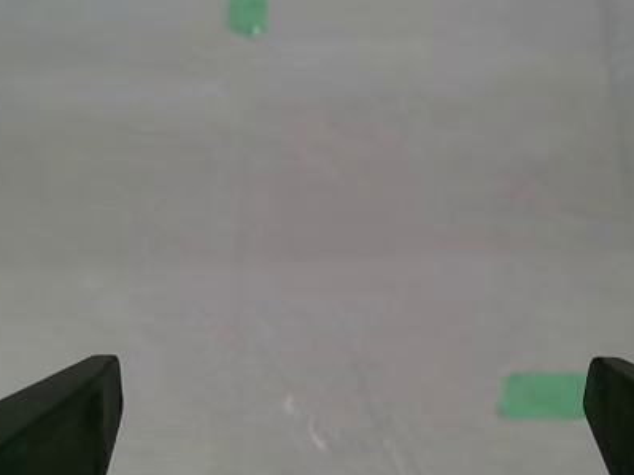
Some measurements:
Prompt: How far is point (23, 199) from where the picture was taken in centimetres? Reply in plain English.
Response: The depth is 27.6 centimetres.

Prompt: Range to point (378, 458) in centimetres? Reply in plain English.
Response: Its depth is about 24.5 centimetres.

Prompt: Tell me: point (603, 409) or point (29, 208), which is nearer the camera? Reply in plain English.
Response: Pretty sure it's point (603, 409).

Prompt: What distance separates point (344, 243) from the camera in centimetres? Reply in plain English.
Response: Maybe 26.9 centimetres.

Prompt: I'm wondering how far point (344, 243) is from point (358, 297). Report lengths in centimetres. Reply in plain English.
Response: About 2.4 centimetres.

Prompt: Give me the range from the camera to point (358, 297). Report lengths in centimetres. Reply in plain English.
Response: The camera is 26.3 centimetres from point (358, 297).

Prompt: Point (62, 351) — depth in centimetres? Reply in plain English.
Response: I'd estimate 25.7 centimetres.

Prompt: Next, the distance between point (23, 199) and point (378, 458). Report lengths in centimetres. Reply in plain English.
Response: It comes to 19.2 centimetres.

